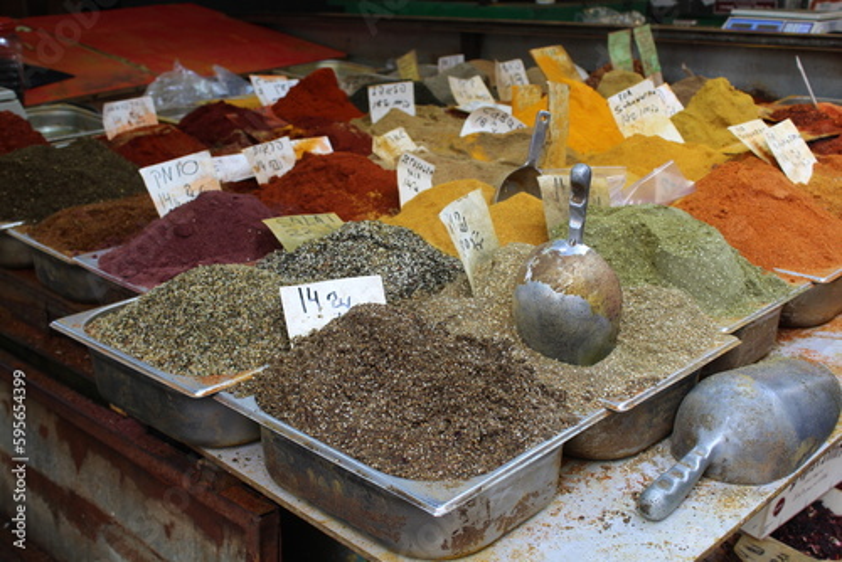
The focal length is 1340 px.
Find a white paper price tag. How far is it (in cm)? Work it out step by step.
Position in the image: (325, 302)
Opposite edges: (283, 315), (381, 285)
Size in the image = sqrt((381 - 283)**2 + (315 - 285)**2) = 102 px
Actual size ~ 11.6 cm
Depth = focal length * actual size / size in the image = 1340 * 11.6 / 102 = 152.4 cm
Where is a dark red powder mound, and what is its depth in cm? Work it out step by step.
Position in the image: (194, 239)
Opposite edges: (101, 268), (271, 214)
Size in the image = sqrt((271 - 101)**2 + (268 - 214)**2) = 178 px
Actual size ~ 23.7 cm
Depth = focal length * actual size / size in the image = 1340 * 23.7 / 178 = 178.4 cm
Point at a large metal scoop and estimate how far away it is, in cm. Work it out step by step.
Position in the image: (570, 291)
Opposite edges: (566, 362), (575, 165)
Size in the image = sqrt((575 - 566)**2 + (362 - 165)**2) = 197 px
Actual size ~ 21.1 cm
Depth = focal length * actual size / size in the image = 1340 * 21.1 / 197 = 143.5 cm
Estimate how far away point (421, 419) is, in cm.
134.5
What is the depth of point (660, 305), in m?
1.536
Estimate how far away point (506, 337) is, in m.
1.468
